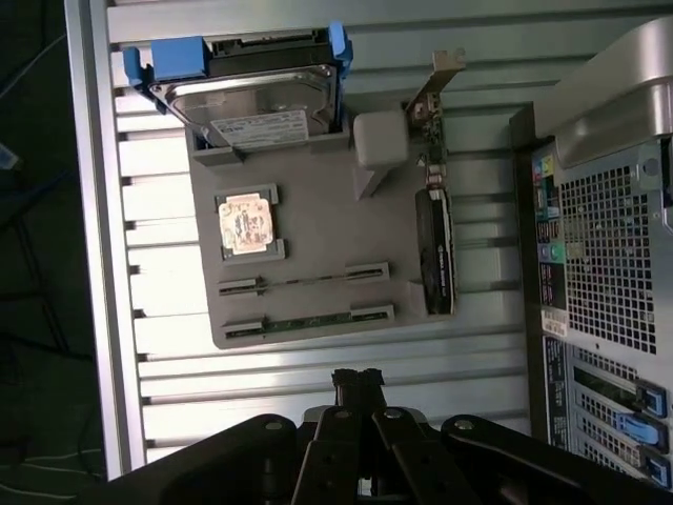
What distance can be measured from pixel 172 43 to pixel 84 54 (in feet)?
0.728

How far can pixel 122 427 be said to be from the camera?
37.3cm

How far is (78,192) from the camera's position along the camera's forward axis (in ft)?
3.815

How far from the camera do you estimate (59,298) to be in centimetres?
116.6

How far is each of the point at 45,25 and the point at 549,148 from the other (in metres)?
1.442

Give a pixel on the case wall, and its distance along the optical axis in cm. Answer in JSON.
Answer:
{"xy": [606, 264], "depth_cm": 27.1}

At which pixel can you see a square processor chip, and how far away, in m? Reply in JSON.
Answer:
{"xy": [248, 222], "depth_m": 0.347}

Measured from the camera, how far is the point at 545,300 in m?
0.348

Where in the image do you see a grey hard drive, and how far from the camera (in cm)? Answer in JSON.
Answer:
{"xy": [252, 99], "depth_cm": 23.7}

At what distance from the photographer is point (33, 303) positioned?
1164mm

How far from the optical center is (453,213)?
0.372m

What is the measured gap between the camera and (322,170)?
1.180 feet

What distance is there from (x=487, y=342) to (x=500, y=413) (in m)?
0.066

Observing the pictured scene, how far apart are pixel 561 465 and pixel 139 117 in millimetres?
396

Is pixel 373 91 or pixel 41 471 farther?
pixel 41 471

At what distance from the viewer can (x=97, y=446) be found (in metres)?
1.218

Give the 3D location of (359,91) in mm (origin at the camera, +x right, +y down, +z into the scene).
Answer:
(21, -149, 368)

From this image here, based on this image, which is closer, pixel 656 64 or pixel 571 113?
pixel 656 64

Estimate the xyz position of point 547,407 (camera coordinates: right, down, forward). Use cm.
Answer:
(18.5, 13.1, 35.8)

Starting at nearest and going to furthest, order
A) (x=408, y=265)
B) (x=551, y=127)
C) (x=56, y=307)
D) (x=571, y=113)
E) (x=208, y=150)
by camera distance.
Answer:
(x=571, y=113) < (x=551, y=127) < (x=208, y=150) < (x=408, y=265) < (x=56, y=307)

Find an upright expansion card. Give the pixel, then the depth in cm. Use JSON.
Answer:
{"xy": [436, 246], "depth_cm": 29.1}
